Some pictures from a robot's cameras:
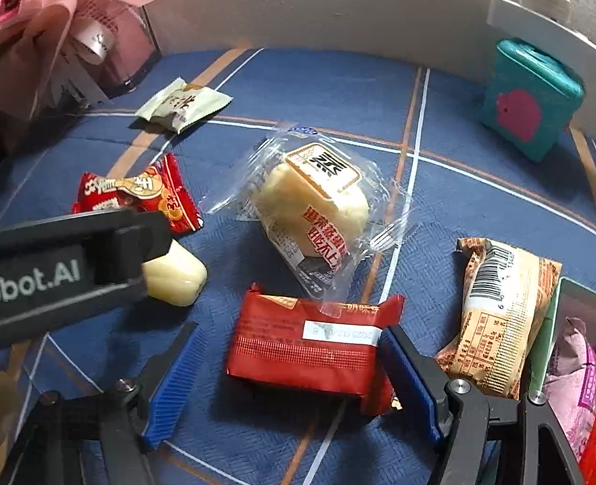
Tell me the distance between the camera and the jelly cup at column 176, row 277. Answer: About 14.1 cm
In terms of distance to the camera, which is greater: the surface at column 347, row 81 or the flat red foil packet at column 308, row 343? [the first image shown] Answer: The surface at column 347, row 81
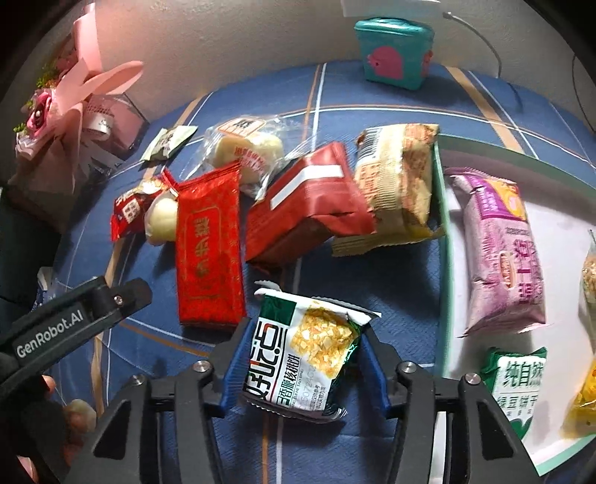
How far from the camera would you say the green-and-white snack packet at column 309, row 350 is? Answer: About 10.0 cm
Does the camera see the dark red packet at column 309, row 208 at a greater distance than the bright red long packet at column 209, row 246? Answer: No
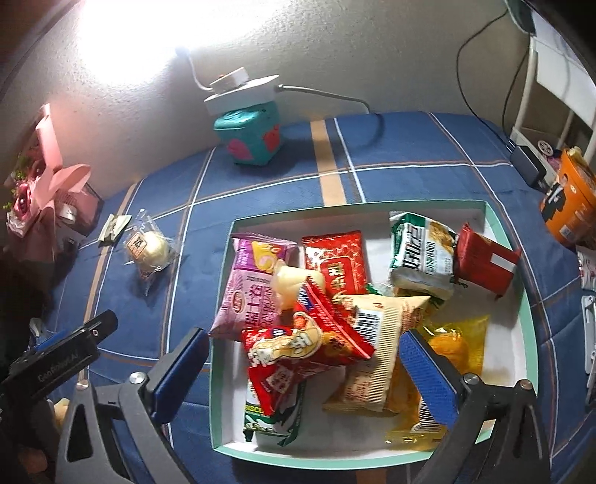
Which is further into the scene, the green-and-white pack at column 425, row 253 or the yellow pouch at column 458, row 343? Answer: The green-and-white pack
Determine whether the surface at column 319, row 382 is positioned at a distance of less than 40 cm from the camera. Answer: Yes
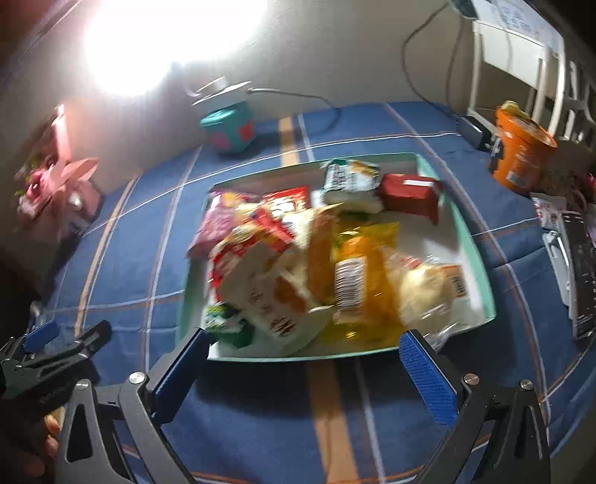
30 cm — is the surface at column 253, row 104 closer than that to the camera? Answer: No
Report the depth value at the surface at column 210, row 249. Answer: About 24.1 cm
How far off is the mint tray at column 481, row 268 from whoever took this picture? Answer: About 17.1 cm
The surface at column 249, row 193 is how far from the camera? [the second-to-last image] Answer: About 30.2 cm
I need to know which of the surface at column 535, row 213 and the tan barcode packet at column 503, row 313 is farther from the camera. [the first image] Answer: The surface at column 535, row 213
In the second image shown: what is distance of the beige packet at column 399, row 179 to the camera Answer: About 10.2 cm
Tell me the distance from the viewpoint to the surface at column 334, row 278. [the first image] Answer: About 12.7 cm
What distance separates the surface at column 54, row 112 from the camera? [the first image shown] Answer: About 34.2 cm
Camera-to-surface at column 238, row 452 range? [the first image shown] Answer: About 11.6 cm
